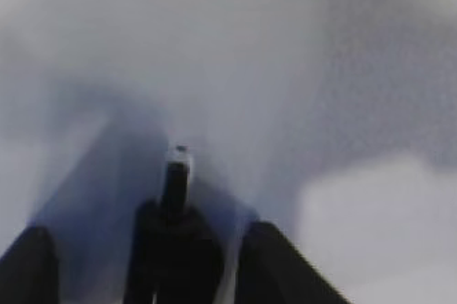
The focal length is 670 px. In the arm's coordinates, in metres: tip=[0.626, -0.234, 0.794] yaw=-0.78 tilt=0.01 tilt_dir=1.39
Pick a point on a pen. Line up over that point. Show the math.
Pen: at (175, 267)
Spot straight below the gripper: (142, 245)
Error right in the picture: about 0.005 m
Error up in the picture: about 0.004 m
Picture right, in the arm's axes = (cos(yaw), sin(yaw)) = (cos(-0.78), sin(-0.78)) = (0.711, -0.703)
Picture up, in the arm's axes = (-sin(yaw), cos(yaw)) = (0.703, 0.711)
Move = error right * picture right + error up * picture up = 0.005 * (0.711, -0.703) + 0.004 * (0.703, 0.711) = (0.006, -0.001) m
Target = tip + move = (0.626, -0.234) + (0.006, -0.001) = (0.632, -0.235) m
Length of the move = sqrt(0.006^2 + (-0.001)^2) = 0.006 m
Lined up to begin with (within 0.02 m)? 0.006 < 0.02, so yes
